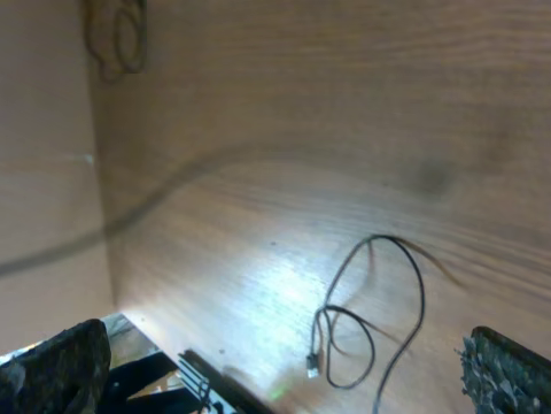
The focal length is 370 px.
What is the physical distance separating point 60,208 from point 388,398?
2.534ft

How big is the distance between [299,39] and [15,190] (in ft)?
2.260

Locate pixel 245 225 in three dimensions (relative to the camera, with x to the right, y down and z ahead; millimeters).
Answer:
(-41, 26, 513)

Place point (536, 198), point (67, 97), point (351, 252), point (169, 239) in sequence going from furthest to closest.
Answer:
point (67, 97) > point (169, 239) > point (351, 252) > point (536, 198)

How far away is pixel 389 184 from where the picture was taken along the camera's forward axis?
0.342m

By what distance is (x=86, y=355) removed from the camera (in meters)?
0.086

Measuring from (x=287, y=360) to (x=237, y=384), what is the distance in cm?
15.4

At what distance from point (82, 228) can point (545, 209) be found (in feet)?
2.934

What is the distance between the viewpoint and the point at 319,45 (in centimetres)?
37.1

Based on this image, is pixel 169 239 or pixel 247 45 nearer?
pixel 247 45

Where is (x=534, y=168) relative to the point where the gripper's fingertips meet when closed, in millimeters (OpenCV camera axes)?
(182, -62, 162)

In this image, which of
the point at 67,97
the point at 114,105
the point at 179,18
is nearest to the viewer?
the point at 179,18

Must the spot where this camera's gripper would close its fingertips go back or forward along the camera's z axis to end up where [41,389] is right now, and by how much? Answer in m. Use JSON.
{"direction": "back", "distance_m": 0.023}

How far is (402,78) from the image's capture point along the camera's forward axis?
31.5 cm

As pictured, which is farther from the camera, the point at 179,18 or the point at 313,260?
the point at 179,18

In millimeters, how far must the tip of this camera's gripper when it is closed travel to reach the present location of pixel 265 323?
443

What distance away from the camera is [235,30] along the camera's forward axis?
17.93 inches

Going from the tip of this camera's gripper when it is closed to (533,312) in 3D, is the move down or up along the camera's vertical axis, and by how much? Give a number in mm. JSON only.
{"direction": "down", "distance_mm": 46}

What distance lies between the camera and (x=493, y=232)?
0.285m

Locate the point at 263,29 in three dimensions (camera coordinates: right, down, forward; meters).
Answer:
(-0.013, -0.201, 0.422)

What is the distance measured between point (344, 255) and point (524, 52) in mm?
238

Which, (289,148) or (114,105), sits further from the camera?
(114,105)

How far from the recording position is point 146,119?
66.0cm

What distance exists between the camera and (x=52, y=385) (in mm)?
75

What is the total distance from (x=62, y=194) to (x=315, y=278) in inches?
26.03

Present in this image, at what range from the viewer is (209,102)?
1.702 feet

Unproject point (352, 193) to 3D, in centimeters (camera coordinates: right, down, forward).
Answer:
(7.9, -1.3, 37.4)
